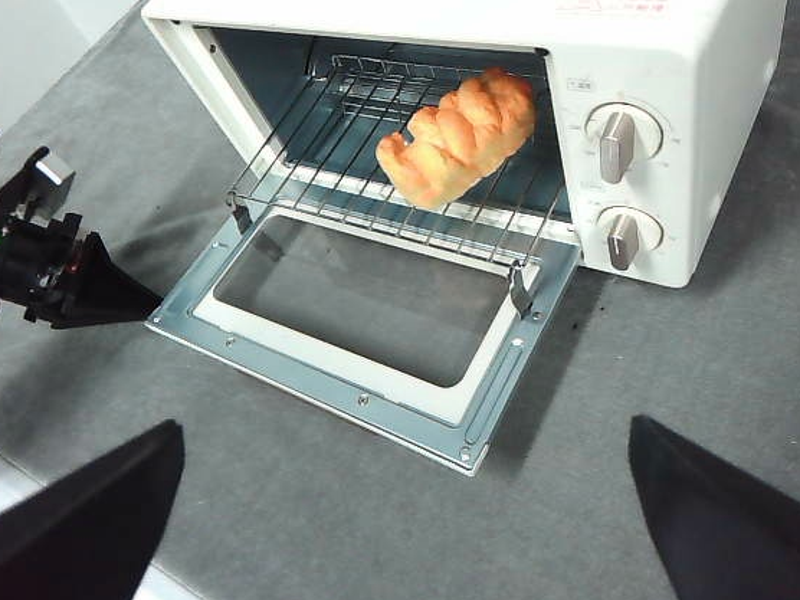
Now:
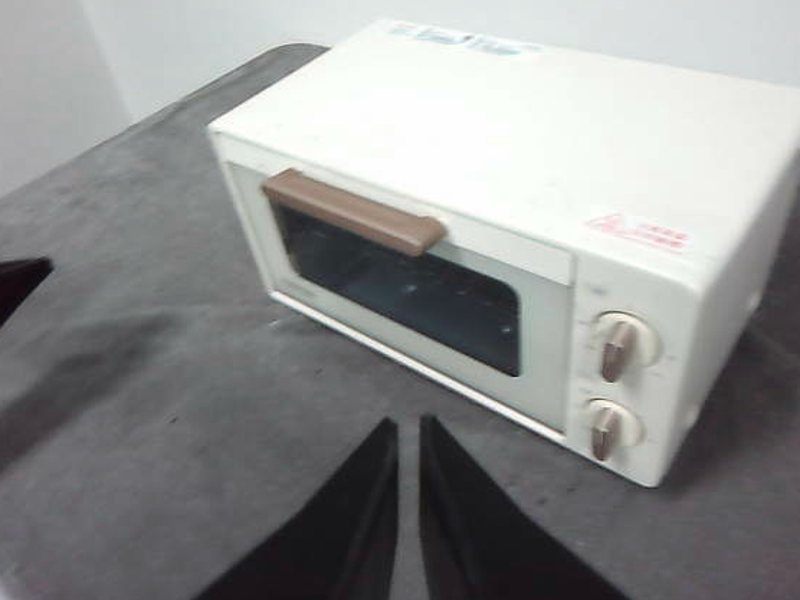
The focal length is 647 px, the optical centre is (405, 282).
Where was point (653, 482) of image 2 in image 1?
[683, 281]
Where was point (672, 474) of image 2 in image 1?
[703, 269]
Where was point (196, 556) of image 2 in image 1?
[249, 447]
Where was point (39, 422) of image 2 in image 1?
[75, 359]
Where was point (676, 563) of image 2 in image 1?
[720, 356]
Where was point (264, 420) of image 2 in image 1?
[285, 311]
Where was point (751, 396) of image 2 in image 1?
[780, 173]
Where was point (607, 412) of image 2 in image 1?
[620, 218]
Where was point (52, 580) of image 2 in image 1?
hidden
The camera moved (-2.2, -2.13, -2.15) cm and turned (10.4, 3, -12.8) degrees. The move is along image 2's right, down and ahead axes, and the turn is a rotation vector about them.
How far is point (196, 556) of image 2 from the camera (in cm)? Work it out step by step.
In image 1: (249, 447)
Lens distortion: small
With the camera's turn undone = (249, 447) rotated by (-10.4, -3, 12.8) degrees = (153, 535)
Disparity in x = 153 - 196 = -43 px
Pixels from centre = 153 - 405 = -252 px
Depth = (focal length * move right - pixels from centre * move ahead) / disparity = (647 * (-2.2) - (-252) * (-2.15)) / (-43) = (-1423.4 - 541.8) / (-43) = -1965.2 / (-43) = 45.7 cm
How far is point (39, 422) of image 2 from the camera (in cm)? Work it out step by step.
In image 1: (75, 359)
Lens distortion: small
With the camera's turn undone = (75, 359) rotated by (-10.4, -3, 12.8) degrees = (-2, 400)
Disparity in x = -2 - 39 = -41 px
Pixels from centre = -2 - 405 = -407 px
Depth = (focal length * move right - pixels from centre * move ahead) / disparity = (647 * (-2.2) - (-407) * (-2.15)) / (-41) = (-1423.4 - 875.05) / (-41) = -2298.45 / (-41) = 56.1 cm
